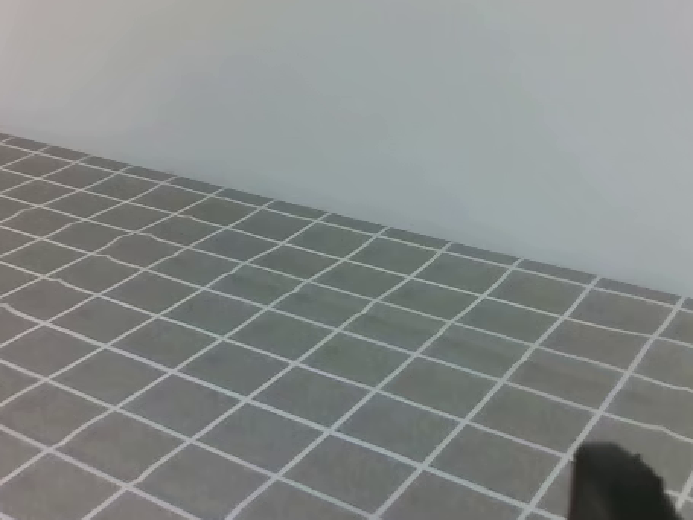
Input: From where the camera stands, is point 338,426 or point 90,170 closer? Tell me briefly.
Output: Point 338,426, I think.
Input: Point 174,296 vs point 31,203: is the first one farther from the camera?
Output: No.
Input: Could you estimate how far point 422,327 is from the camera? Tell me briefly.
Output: Somewhere near 507 millimetres.
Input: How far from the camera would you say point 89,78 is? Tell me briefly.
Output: Somewhere near 747 millimetres.
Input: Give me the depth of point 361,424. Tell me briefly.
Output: It's about 421 millimetres away.
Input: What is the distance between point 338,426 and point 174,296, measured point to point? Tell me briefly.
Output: 164 millimetres or so.
